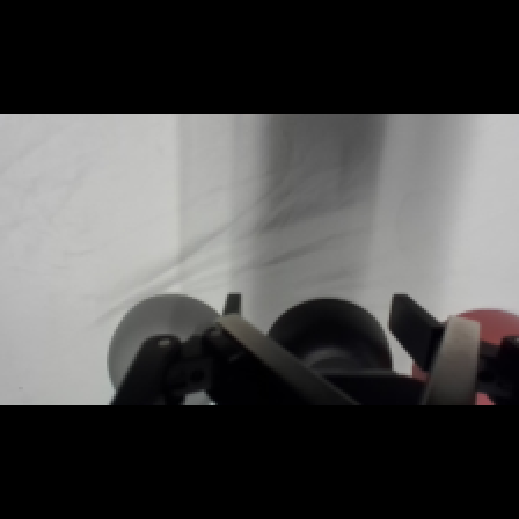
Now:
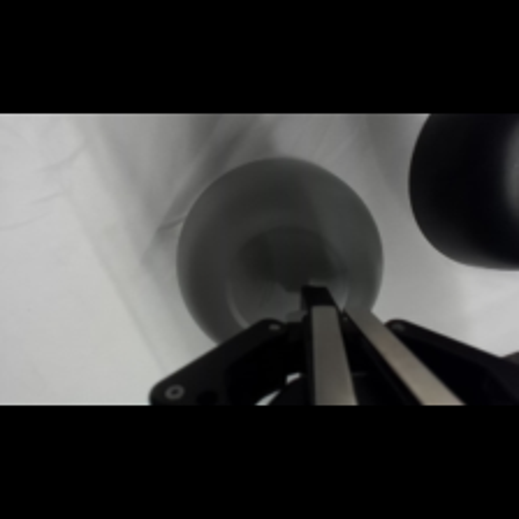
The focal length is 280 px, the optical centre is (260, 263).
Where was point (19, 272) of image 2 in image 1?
[26, 296]
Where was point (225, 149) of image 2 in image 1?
[168, 283]
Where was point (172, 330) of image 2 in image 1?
[100, 362]
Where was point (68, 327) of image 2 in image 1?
[40, 336]
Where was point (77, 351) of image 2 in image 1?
[39, 351]
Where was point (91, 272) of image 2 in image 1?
[67, 313]
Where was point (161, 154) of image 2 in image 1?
[132, 271]
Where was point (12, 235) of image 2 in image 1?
[32, 277]
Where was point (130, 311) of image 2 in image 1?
[80, 342]
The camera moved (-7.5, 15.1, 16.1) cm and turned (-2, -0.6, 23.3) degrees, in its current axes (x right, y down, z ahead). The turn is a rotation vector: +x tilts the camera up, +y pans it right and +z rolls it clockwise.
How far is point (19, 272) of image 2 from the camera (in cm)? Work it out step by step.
Same point in image 1: (26, 296)
Lens distortion: small
Without the rotation = (26, 296) rotated by (2, 0.6, -23.3) degrees = (62, 374)
Shift in y = 374 - 272 = 102 px
Pixels from centre = 374 - 263 = 111 px
Depth = (focal length * move down - pixels from centre * move ahead) / shift = (280 * 15.1 - 111 * 16.1) / 102 = (4228 - 1787.1) / 102 = 2440.9 / 102 = 23.9 cm
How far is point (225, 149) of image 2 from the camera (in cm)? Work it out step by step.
Same point in image 1: (168, 283)
Lens distortion: small
Without the rotation = (168, 283) rotated by (2, 0.6, -23.3) degrees = (185, 307)
Shift in y = 307 - 149 = 158 px
Pixels from centre = 307 - 263 = 44 px
Depth = (focal length * move down - pixels from centre * move ahead) / shift = (280 * 15.1 - 44 * 16.1) / 158 = (4228 - 708.4) / 158 = 3519.6 / 158 = 22.3 cm
